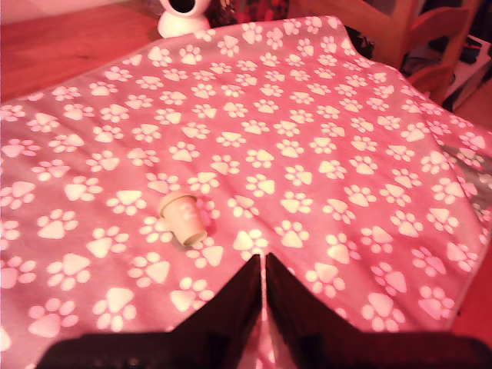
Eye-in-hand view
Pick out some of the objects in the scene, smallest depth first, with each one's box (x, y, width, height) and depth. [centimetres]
- small beige cup: [159, 191, 49, 56], 29.9 cm
- wooden chair: [291, 0, 188, 105], 63.8 cm

